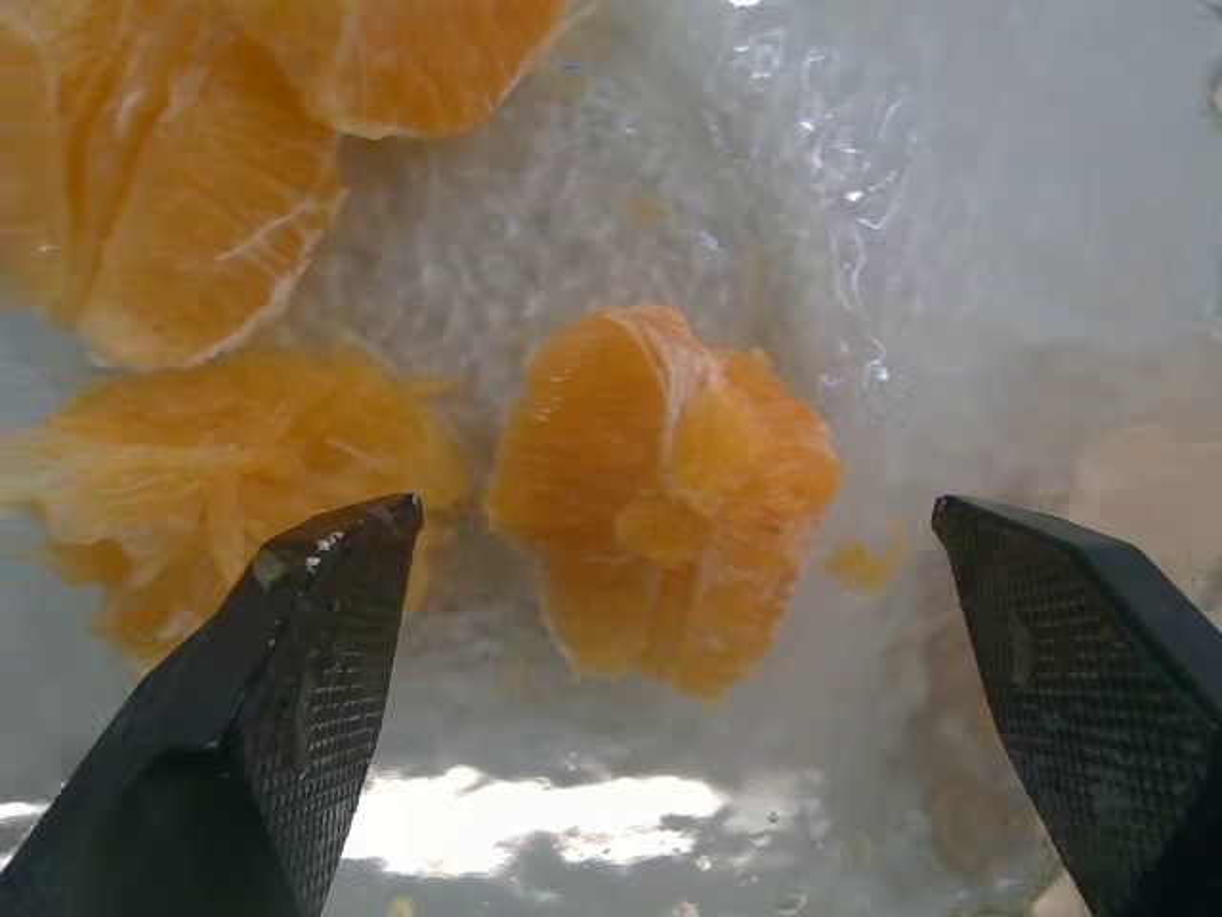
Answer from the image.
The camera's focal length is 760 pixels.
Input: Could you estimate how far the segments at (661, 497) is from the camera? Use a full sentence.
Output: The segments at (661, 497) appears at a camera distance of 9.7 centimetres.
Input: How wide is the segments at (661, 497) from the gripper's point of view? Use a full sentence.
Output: The segments at (661, 497) is roughly 4.4 centimetres across.
